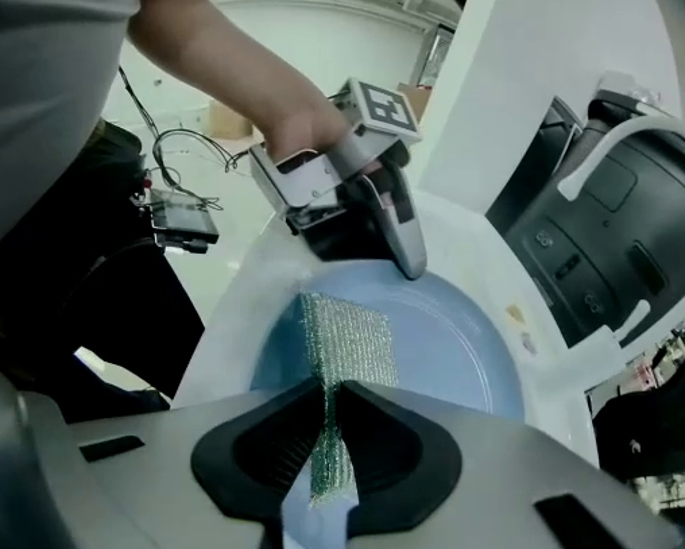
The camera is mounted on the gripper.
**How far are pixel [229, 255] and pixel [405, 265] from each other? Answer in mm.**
about 1310mm

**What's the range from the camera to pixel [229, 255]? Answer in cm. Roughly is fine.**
about 122cm

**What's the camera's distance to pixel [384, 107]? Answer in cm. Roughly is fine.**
about 15cm

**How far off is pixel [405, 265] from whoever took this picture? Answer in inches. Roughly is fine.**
about 7in

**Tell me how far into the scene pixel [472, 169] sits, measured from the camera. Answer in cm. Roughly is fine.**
about 45cm

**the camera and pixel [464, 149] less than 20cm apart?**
no

